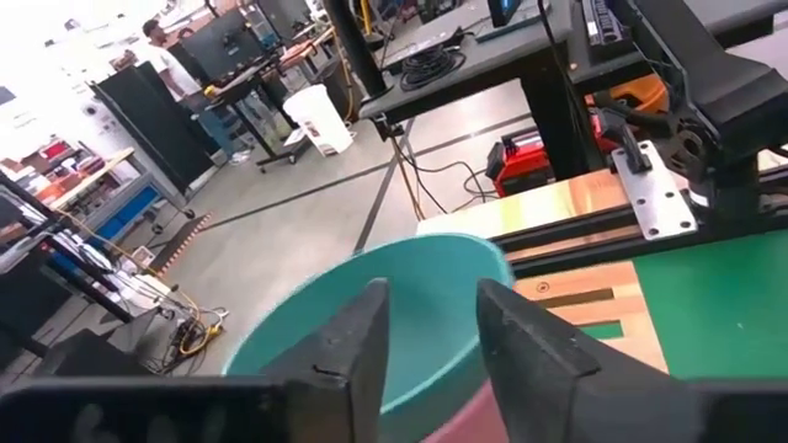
Input: Measure the gap from the fingertips to the green bowl located at (x=434, y=266).
Output: ~15.1 cm
